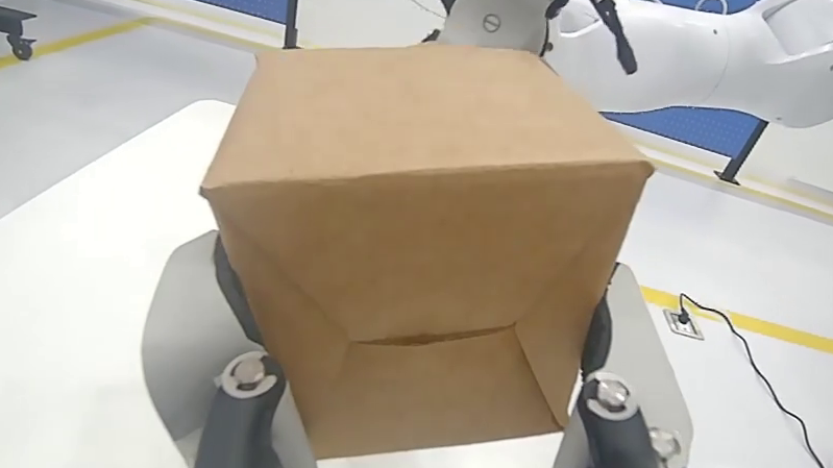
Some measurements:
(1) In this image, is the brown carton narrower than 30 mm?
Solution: No.
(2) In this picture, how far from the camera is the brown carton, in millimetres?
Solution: 88 mm.
